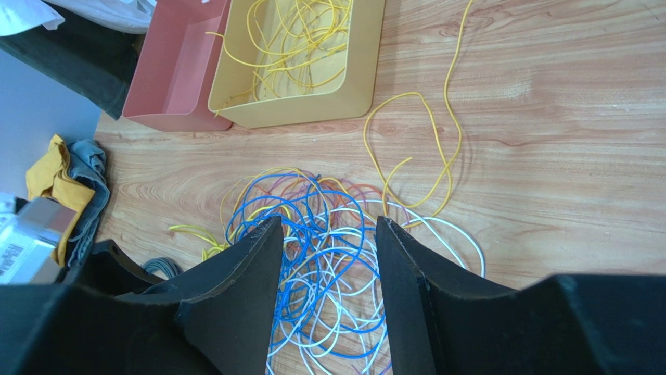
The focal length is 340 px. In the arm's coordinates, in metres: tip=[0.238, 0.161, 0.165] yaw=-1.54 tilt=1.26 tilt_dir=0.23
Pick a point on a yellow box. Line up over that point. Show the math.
Yellow box: at (341, 99)
Going straight down, the gripper lands at: (425, 257)
Offset right in the image ~ -0.051 m
Offset up in the image ~ 0.139 m
Image right, in the arm's axes = (cos(yaw), sin(yaw)) = (cos(-1.54), sin(-1.54)) = (0.031, -1.000)
Image up, in the arm's axes = (-sin(yaw), cos(yaw)) = (1.000, 0.031)
Move = offset right * image right + offset up * image up = -0.051 * (0.031, -1.000) + 0.139 * (1.000, 0.031) = (0.137, 0.055) m
New position = tip + move = (0.238, 0.161) + (0.137, 0.055) = (0.375, 0.216) m
Length of the move = sqrt(0.137**2 + 0.055**2) = 0.148 m
Lined up to begin with (within 0.02 m)? 0.148 >= 0.02, so no
